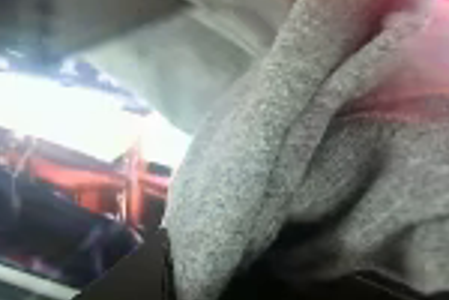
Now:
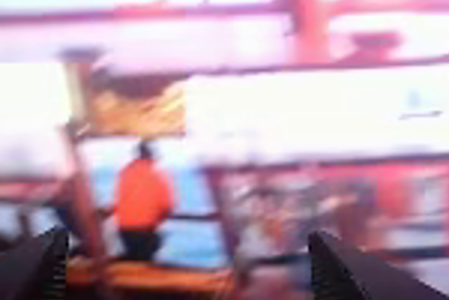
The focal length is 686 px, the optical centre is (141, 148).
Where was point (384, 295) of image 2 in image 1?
on the gripper
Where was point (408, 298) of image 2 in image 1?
on the gripper
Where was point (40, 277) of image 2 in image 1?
on the gripper
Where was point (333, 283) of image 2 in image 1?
on the gripper
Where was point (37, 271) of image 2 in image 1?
on the gripper
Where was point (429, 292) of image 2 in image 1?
on the gripper
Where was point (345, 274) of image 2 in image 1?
on the gripper
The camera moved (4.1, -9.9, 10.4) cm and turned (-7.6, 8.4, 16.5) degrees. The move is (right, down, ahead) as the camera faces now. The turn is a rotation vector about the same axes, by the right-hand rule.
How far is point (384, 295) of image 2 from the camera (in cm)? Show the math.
In image 1: it moves with the camera, so can't triangulate
Depth ≈ 12.7 cm
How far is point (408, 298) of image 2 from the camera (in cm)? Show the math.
In image 1: it moves with the camera, so can't triangulate
Depth ≈ 12.4 cm
